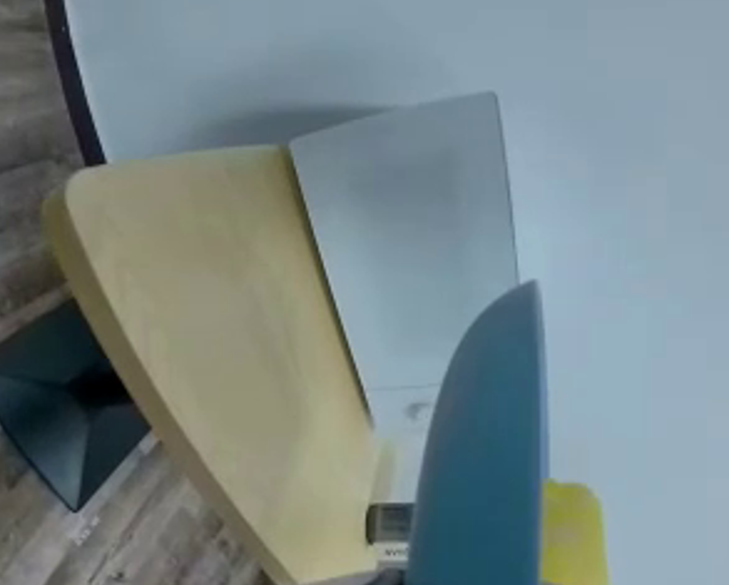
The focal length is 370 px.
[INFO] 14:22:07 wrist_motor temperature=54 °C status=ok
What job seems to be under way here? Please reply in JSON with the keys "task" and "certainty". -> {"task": "possibly handling or approaching items on a table, such as a wooden board and a grey panel", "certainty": "low"}
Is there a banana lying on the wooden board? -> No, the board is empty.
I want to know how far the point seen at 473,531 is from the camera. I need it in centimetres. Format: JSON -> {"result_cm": 7}
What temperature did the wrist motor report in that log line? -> 54 °C
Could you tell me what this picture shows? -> A tilted view over a pale table with a wooden board, a flat light grey panel, a blue rounded piece and a bit of yellow, with a wood-look floor off to the left.
